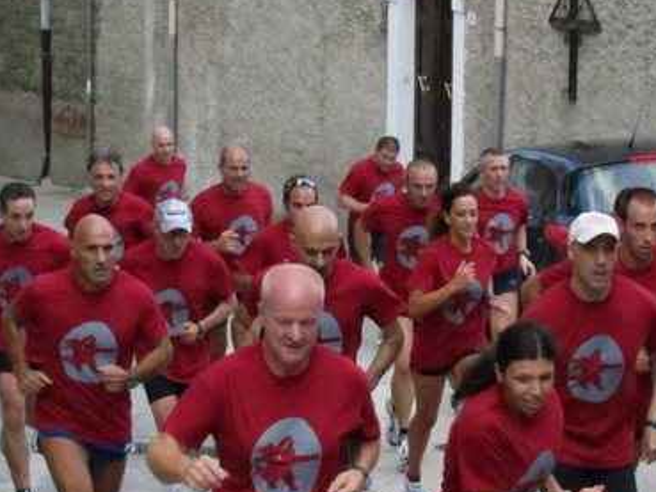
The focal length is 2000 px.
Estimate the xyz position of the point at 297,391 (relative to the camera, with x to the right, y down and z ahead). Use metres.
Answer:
(-0.09, 0.43, 5.90)

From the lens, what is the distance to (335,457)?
5.92m

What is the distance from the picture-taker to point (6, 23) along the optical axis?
101 feet

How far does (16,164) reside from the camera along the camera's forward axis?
1219 inches

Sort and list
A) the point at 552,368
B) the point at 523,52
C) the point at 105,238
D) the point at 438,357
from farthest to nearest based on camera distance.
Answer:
the point at 523,52
the point at 438,357
the point at 105,238
the point at 552,368

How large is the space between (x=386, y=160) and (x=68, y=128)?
15.3 m

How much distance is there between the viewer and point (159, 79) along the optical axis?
89.7 feet

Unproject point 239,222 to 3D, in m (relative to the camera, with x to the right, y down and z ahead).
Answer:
(-0.55, -0.14, 12.39)

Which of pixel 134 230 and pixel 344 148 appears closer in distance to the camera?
pixel 134 230

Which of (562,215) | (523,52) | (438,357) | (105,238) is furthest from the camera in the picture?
(523,52)

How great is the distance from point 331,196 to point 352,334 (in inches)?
565

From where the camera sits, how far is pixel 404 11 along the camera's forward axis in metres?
21.8

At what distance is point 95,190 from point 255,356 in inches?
236

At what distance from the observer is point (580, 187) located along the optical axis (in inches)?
570

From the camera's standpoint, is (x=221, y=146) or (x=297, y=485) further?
(x=221, y=146)

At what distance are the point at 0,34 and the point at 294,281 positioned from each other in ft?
85.2

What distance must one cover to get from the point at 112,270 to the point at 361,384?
2251 millimetres

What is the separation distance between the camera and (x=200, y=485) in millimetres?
5622

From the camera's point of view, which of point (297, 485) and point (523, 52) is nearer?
point (297, 485)

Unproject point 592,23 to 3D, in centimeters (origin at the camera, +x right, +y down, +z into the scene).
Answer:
(243, -204, 1835)

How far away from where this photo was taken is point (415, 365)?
10369 millimetres

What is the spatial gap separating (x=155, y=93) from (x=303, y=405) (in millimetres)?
21840

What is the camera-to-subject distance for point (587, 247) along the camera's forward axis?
7167 millimetres
